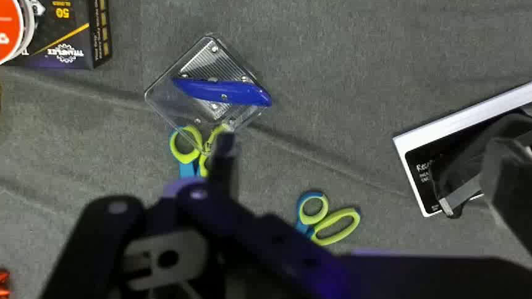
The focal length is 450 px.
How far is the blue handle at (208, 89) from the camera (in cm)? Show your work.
Physical size ~ 11.2 cm
Endpoints: (175, 86), (270, 96)
Size in pixels = sqrt((270 - 175)**2 + (96 - 86)**2) = 96 px
Depth = focal length * physical size / size in pixels = 450 * 11.2 / 96 = 52.5 cm
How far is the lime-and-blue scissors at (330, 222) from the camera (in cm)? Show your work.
Physical size ~ 8.4 cm
Endpoints: (296, 207), (351, 232)
Size in pixels = sqrt((351 - 296)**2 + (232 - 207)**2) = 60 px
Depth = focal length * physical size / size in pixels = 450 * 8.4 / 60 = 63.0 cm
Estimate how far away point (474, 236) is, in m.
0.625
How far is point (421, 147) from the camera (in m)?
0.561
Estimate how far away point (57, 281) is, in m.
0.084
